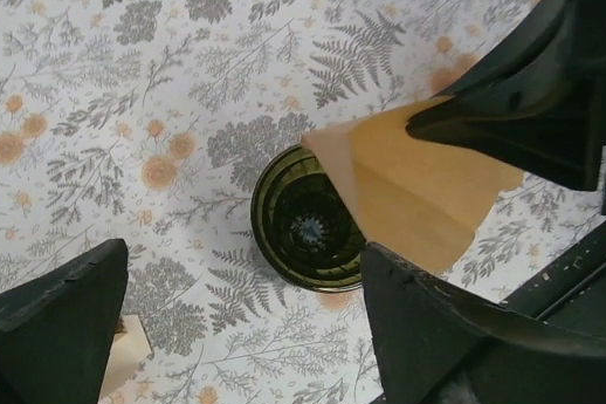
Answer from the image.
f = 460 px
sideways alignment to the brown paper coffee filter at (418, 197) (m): right 0.083
